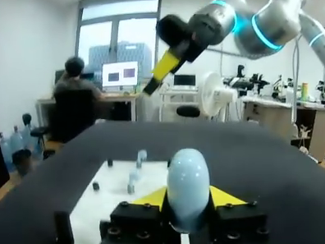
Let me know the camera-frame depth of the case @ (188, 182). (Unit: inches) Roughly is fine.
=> 4
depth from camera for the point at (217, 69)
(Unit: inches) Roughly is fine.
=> 102
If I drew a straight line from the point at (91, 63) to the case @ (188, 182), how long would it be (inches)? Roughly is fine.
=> 130
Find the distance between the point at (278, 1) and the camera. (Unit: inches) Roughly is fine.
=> 10
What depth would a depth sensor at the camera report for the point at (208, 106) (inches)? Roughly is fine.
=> 46
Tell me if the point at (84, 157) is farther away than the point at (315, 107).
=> no
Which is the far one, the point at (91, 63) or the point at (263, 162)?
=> point at (91, 63)
